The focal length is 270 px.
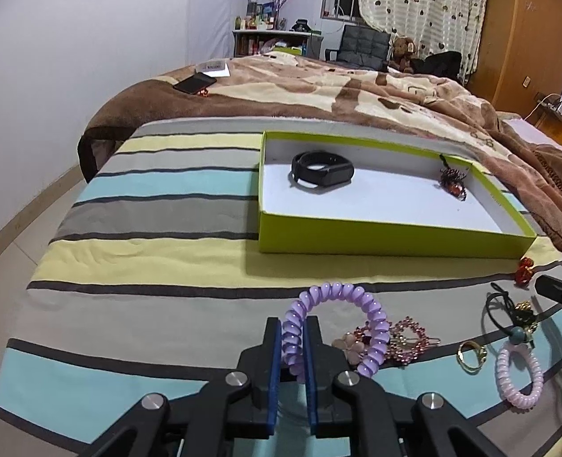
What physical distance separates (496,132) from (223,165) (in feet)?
3.918

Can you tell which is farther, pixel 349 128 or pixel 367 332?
pixel 349 128

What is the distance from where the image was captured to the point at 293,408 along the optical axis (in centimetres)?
11.1

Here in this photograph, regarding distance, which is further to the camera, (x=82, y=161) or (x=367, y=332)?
(x=82, y=161)

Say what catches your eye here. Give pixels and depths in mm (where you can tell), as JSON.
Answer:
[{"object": "purple spiral coil hair tie", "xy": [336, 331]}, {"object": "pink rhinestone hair clip", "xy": [401, 339], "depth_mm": 135}, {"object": "black phone", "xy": [195, 83], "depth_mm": 741}]

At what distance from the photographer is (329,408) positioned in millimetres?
62

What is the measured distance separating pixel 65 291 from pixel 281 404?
160 mm

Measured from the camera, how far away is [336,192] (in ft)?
0.825

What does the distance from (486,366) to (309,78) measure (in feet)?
3.489

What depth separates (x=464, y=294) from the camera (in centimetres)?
17.1

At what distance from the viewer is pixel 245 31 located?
2.018 m

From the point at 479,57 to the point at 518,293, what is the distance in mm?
2571

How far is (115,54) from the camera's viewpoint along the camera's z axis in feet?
3.562

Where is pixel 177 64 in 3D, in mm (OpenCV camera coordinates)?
(-740, -1190, 1606)

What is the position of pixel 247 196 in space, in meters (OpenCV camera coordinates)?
(-0.029, -0.028, 0.238)

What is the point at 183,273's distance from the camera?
6.63 inches

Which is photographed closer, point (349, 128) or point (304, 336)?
point (304, 336)

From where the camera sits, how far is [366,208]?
0.237 meters
